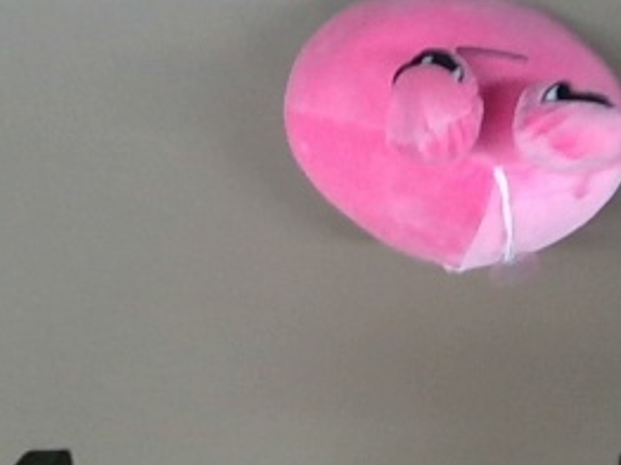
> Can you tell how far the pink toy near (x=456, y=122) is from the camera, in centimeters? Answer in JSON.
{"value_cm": 39.2}
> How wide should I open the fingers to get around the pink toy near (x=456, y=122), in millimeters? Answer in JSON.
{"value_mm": 168}
